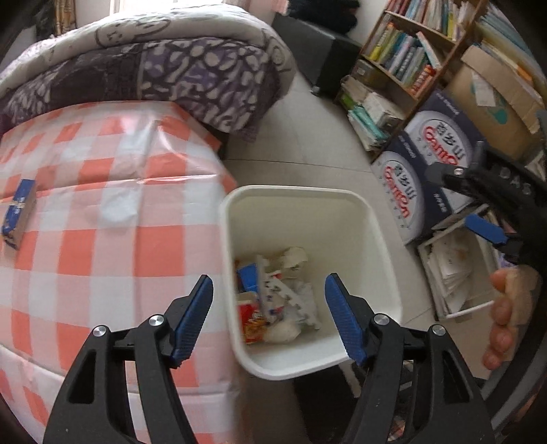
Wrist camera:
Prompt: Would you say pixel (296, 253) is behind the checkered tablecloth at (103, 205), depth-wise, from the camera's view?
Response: yep

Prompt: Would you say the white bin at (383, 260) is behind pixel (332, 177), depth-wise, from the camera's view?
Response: nope

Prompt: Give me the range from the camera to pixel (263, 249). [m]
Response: 0.414 m or so.

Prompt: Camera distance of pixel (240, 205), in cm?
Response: Roughly 27.1 cm.

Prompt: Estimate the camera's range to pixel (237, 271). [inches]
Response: That's 16.9 in.

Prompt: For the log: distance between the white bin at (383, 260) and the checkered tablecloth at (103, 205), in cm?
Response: It's about 39.0 cm.

